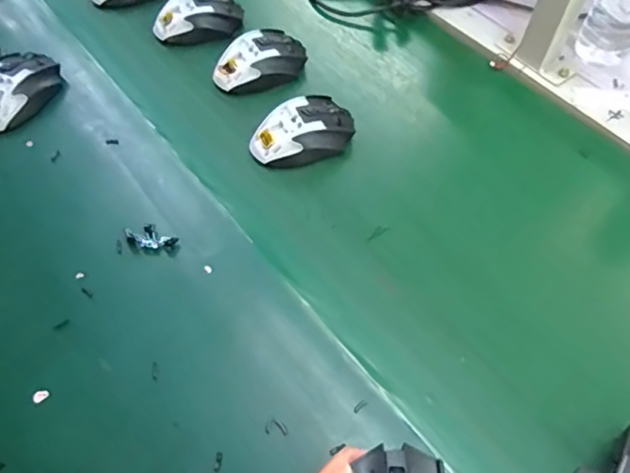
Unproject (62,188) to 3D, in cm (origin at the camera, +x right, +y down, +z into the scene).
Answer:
(-26.5, -5.1, 56.2)

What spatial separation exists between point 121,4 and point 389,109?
16.03 inches

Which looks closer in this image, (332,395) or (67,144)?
(332,395)

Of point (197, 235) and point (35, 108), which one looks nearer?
point (197, 235)

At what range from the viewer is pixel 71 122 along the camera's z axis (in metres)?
0.61

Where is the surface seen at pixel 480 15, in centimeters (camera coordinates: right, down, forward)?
(22.0, -29.5, 74.0)

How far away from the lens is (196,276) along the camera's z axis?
51.1 cm

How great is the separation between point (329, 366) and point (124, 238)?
0.23 m

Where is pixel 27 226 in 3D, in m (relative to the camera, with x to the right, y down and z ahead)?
(-0.291, -0.010, 0.538)

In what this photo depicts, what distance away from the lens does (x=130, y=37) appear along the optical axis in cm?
74.4

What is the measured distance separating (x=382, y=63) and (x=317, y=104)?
0.14m

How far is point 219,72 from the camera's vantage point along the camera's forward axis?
0.65 m

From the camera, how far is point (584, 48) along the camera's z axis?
2.291 feet

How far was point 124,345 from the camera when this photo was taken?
18.63 inches

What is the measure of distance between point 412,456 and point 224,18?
1.944 feet

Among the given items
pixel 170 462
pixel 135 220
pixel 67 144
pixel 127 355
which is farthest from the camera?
pixel 67 144

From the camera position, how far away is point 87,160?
0.57 m

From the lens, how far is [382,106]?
65.9 cm

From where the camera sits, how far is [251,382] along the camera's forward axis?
45.3cm

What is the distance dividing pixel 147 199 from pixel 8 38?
36.1cm

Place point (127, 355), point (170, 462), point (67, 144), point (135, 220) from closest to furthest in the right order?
point (170, 462) < point (127, 355) < point (135, 220) < point (67, 144)

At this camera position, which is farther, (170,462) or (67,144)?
(67,144)

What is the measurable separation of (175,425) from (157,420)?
0.02 m
